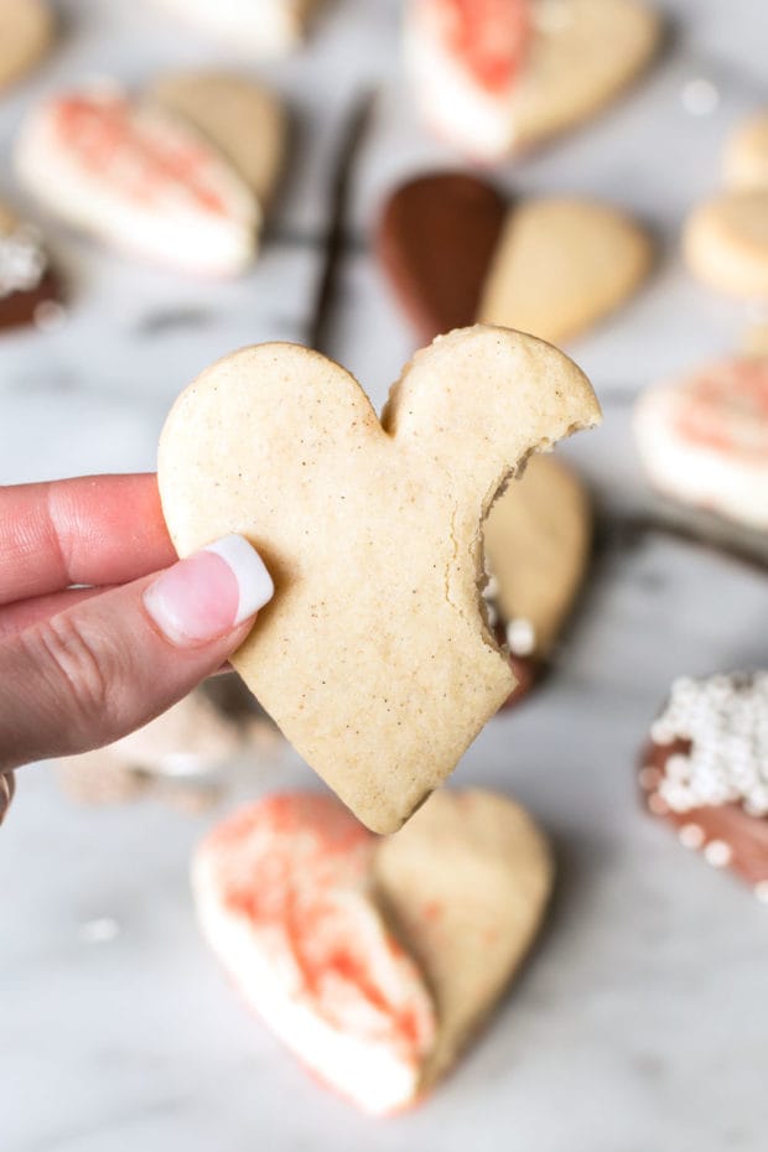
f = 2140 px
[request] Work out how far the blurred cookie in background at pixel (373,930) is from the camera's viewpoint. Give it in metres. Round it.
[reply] It's roughly 0.37 m from the lens.
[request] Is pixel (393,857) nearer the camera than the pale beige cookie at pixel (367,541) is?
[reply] no
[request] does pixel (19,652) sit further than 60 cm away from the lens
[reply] no
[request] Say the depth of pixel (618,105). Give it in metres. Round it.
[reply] 0.54 m.
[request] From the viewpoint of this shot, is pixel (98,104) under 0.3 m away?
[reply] no
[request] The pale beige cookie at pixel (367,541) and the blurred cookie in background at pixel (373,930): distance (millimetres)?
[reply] I'd say 90 mm.
